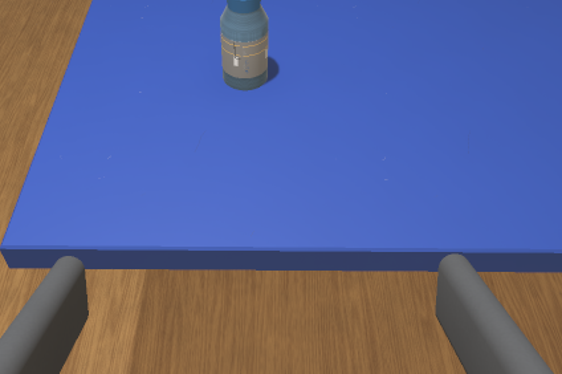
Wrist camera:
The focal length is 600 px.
Operator: How far is the bottle located at (244, 37) from the fingertips, broken down into sideways, up-down and forward-back (inches)? Format: JSON Count right and down and forward as positive.
Robot: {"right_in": -0.5, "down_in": -1.3, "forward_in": 15.4}
Operator: How far to go forward till I'm level with the spot at (255, 76) (inches)? Format: JSON
Robot: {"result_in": 16.4}
Operator: How far are the tips of the gripper jaws from the spot at (259, 185) (inches)? Format: JSON
Robot: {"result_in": 13.0}
Operator: my fingertips and the spot at (469, 138), less than 20 inches apart? Format: JSON
Robot: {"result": true}
